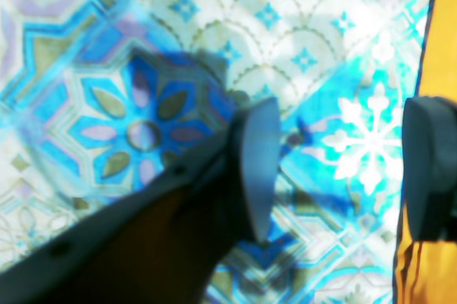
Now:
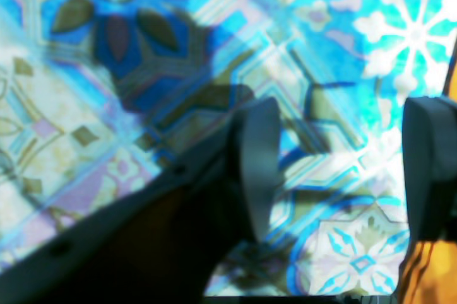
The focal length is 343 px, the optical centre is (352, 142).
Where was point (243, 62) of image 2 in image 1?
hidden
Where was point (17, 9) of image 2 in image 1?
[75, 164]
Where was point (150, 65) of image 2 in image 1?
hidden
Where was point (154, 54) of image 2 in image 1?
hidden
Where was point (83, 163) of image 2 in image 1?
hidden
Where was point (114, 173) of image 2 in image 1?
hidden
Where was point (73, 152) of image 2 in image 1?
hidden
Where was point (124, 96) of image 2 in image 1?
hidden
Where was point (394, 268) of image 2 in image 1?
out of view
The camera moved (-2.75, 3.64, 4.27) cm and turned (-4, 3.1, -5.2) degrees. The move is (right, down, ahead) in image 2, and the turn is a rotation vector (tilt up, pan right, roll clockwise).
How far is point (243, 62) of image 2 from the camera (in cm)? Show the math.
In image 1: hidden, so can't triangulate
Depth ≈ 15.0 cm
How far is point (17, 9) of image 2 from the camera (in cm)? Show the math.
In image 1: (75, 164)
Lens distortion: too large to triangulate
Depth ≈ 12.7 cm
